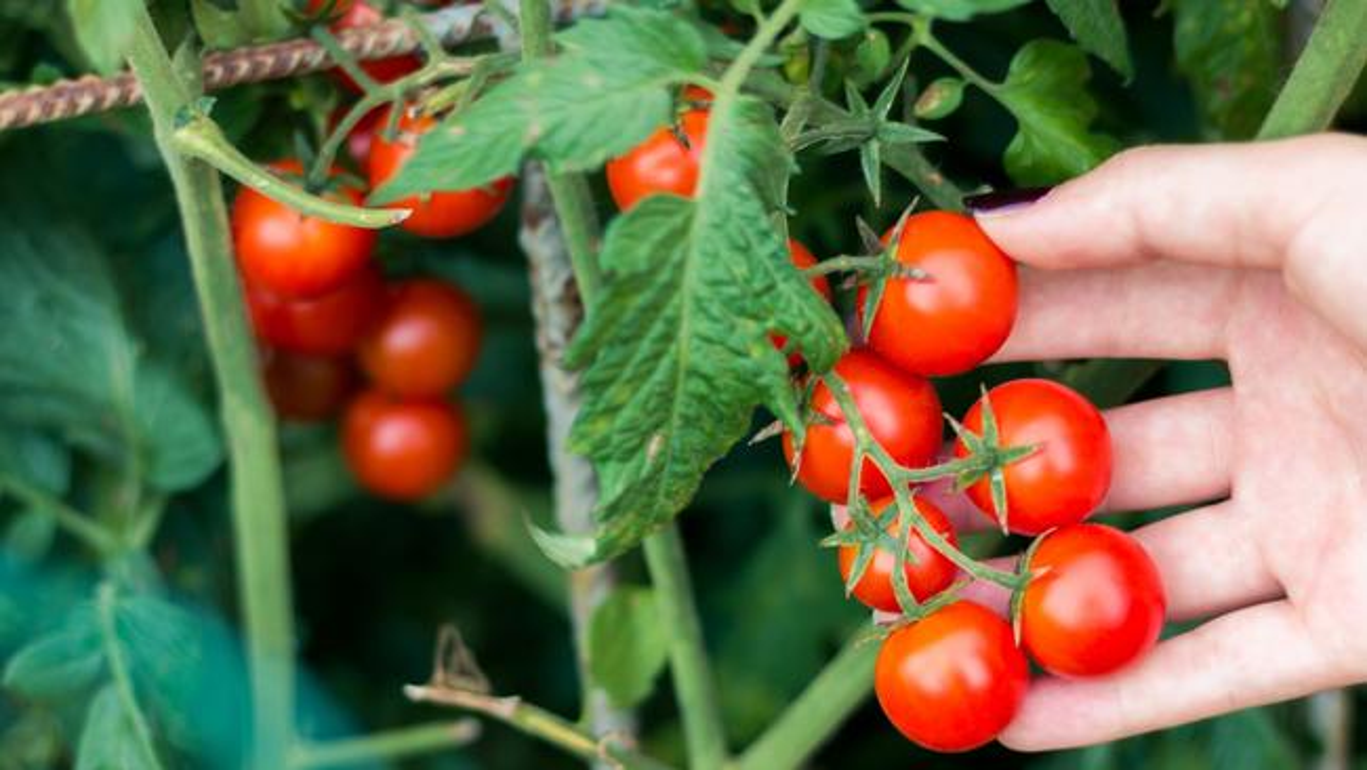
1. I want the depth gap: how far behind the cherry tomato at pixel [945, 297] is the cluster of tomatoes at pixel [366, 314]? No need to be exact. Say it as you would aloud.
one hundred twenty-two millimetres
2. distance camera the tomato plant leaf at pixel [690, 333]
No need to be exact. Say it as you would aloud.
three hundred sixty-five millimetres
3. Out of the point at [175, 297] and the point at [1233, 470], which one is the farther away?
the point at [175, 297]
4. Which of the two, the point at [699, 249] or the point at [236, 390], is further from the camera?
the point at [236, 390]
